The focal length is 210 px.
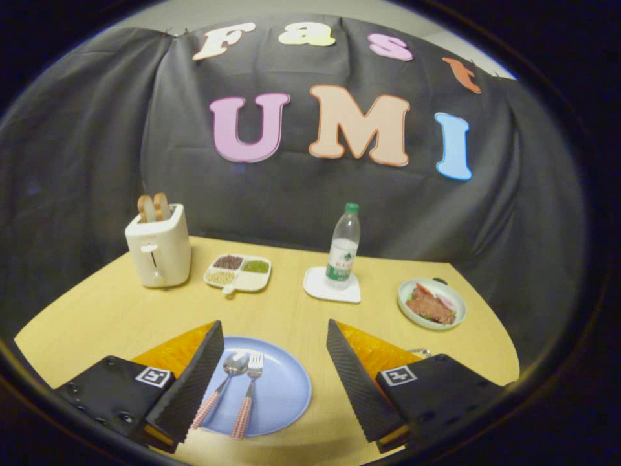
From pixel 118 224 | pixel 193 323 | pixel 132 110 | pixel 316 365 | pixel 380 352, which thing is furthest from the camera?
pixel 118 224

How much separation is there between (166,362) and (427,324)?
46.2 centimetres

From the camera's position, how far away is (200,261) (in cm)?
52.8

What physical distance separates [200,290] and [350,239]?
36.2 centimetres

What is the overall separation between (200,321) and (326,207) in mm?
534

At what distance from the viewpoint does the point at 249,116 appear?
0.590 meters

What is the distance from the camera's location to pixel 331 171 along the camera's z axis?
65.0 cm

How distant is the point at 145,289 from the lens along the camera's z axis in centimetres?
37.1

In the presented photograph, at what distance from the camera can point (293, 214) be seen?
71.0cm

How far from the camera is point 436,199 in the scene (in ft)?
2.124

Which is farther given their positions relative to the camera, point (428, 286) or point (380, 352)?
point (428, 286)

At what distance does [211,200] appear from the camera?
0.705 metres

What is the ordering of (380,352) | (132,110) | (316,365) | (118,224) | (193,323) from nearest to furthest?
(380,352) → (316,365) → (193,323) → (132,110) → (118,224)

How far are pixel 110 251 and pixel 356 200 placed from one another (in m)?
1.104

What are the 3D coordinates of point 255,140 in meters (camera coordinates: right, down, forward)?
(-0.171, -0.355, 0.621)

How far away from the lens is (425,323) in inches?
14.31

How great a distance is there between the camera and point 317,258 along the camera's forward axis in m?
0.612

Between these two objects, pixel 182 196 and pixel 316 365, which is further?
pixel 182 196

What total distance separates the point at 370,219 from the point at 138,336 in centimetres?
73.3

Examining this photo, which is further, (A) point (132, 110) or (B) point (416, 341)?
(A) point (132, 110)

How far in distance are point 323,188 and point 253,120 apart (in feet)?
1.167

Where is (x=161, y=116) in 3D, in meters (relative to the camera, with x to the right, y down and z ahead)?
(-0.579, -0.569, 0.574)

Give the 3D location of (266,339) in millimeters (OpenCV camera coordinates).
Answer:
(-72, 214, 322)
